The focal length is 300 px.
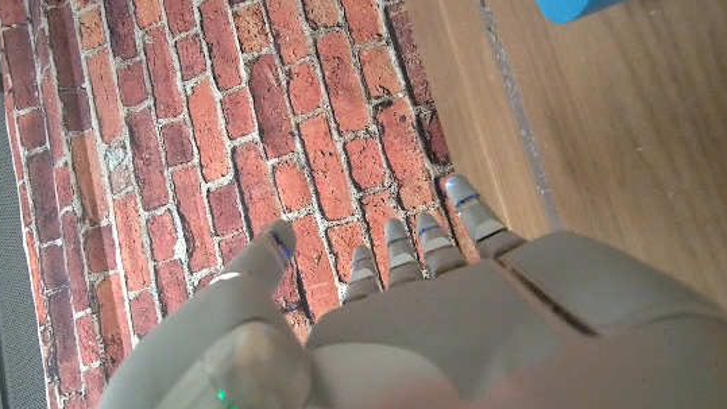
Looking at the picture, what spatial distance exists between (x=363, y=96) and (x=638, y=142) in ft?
1.41

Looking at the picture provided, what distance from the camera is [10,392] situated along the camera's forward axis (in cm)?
92.9

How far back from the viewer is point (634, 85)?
0.14 metres

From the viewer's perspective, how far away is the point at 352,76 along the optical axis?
534 millimetres

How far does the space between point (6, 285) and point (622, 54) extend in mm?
1636

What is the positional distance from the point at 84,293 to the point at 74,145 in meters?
0.28

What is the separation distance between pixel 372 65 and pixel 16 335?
1436mm

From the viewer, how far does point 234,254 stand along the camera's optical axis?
0.53m

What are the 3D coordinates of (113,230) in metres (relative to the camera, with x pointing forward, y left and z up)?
(0.559, 0.493, -0.047)

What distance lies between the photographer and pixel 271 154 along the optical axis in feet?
1.75

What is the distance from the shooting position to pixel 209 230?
536 mm

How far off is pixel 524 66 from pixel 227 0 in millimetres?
585

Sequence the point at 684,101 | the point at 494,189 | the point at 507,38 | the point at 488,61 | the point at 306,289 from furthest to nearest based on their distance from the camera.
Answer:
the point at 306,289
the point at 494,189
the point at 488,61
the point at 507,38
the point at 684,101

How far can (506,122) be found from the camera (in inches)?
10.74

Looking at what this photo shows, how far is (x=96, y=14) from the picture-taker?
1.982 ft

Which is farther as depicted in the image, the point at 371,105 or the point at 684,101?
the point at 371,105

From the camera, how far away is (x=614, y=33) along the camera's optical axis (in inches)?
5.58

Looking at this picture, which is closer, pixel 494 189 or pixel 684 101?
pixel 684 101

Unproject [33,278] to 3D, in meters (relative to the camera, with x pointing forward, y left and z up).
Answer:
(0.573, 0.682, -0.141)

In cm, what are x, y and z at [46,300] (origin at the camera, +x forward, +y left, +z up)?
(56.4, 64.3, -17.9)

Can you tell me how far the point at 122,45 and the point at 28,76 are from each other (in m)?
0.24

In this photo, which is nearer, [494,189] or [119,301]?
[494,189]

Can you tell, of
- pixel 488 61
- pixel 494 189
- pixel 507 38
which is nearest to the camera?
pixel 507 38
